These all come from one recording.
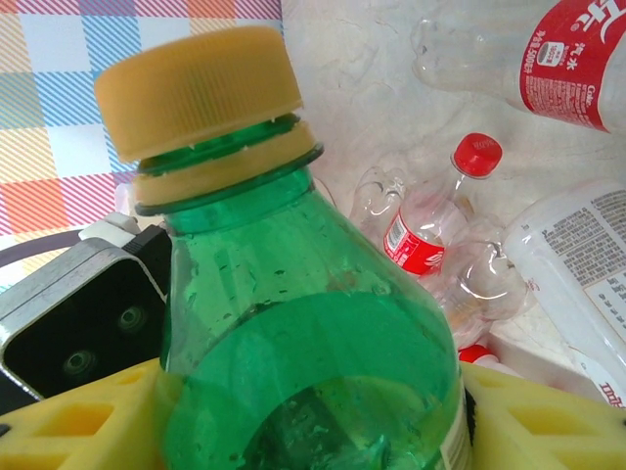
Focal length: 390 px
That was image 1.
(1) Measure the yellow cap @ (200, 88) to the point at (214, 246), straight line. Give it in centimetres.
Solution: 2.4cm
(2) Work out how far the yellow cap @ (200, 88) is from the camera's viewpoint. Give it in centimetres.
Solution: 5.6cm
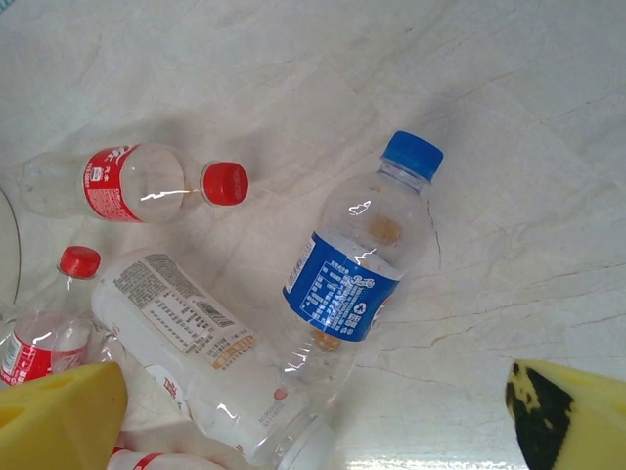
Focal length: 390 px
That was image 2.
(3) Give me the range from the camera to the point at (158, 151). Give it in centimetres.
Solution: 28.6cm
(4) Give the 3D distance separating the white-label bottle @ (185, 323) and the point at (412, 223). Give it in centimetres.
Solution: 15.9cm
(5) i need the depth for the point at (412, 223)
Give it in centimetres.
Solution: 23.2cm
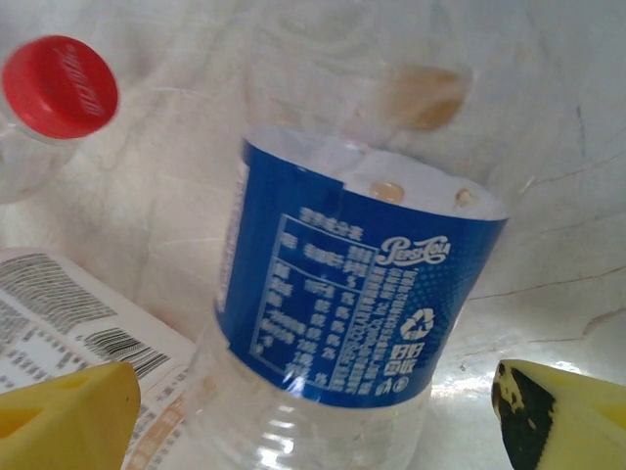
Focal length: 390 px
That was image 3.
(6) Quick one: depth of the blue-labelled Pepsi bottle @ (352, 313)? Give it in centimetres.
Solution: 6.5cm
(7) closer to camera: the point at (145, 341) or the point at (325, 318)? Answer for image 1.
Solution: the point at (325, 318)
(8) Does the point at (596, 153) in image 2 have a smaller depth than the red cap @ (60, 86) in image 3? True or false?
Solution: false
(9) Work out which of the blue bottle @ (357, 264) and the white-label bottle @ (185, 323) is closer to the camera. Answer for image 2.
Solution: the blue bottle
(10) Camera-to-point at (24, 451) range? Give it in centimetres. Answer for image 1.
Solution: 5.7cm
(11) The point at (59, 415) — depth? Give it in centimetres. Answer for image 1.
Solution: 6.9cm
